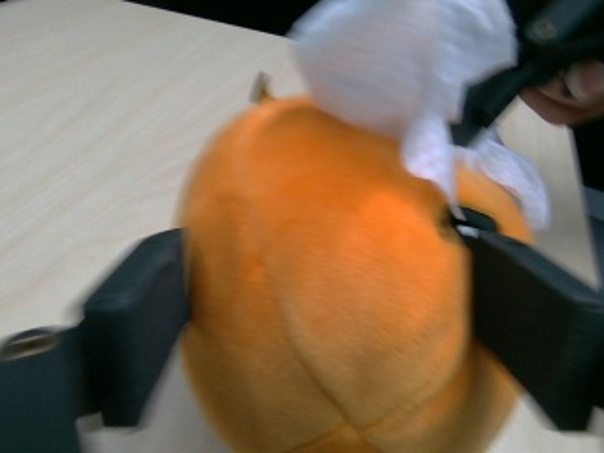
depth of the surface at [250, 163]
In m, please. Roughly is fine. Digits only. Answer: 0.09
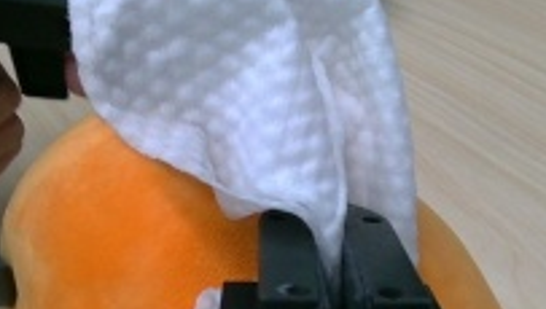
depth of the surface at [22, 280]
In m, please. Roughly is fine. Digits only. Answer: 0.14
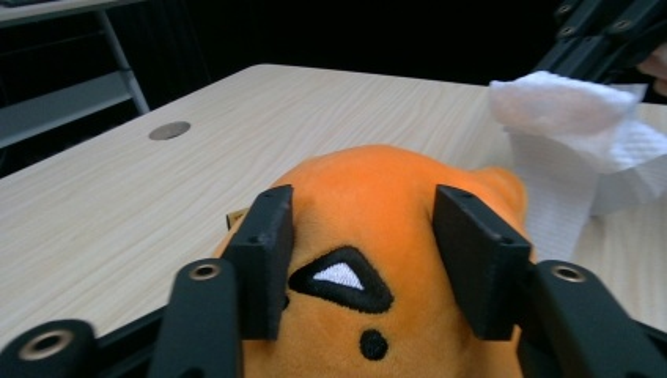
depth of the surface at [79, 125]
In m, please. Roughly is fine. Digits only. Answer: 1.77
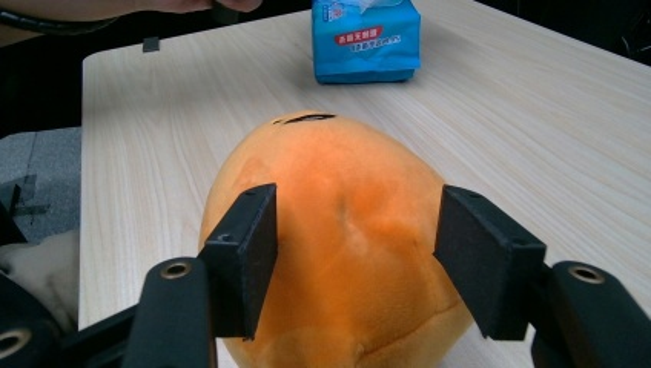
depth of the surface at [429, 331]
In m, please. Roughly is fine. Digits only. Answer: 0.09
